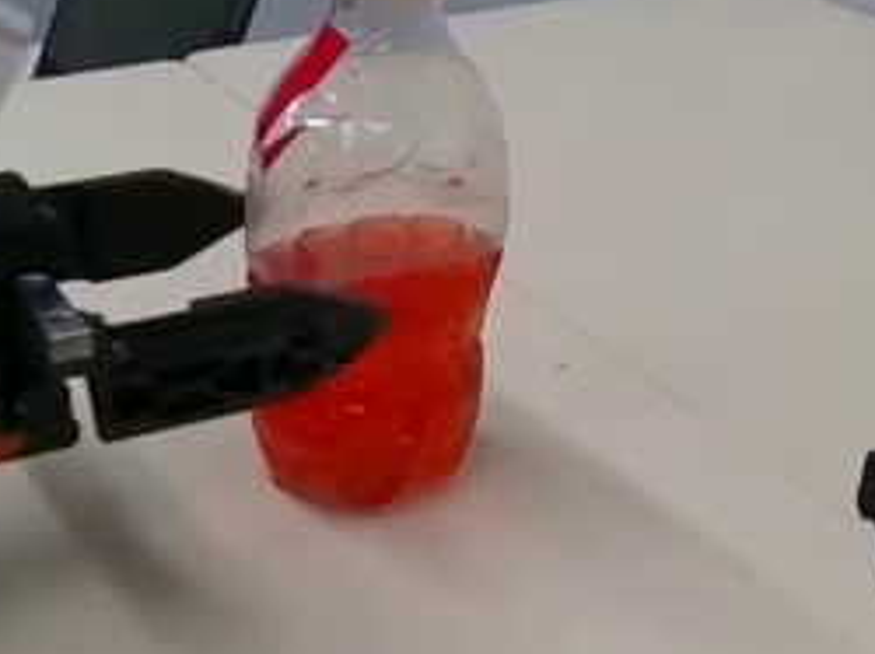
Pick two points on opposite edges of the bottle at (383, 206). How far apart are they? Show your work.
Real size ≈ 6.6 cm
Edge pixels: (250, 206), (505, 206)
Size in the image = 505 - 250 = 255 px
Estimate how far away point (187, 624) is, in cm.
33.2
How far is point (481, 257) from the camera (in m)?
0.351
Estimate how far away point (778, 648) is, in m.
0.328
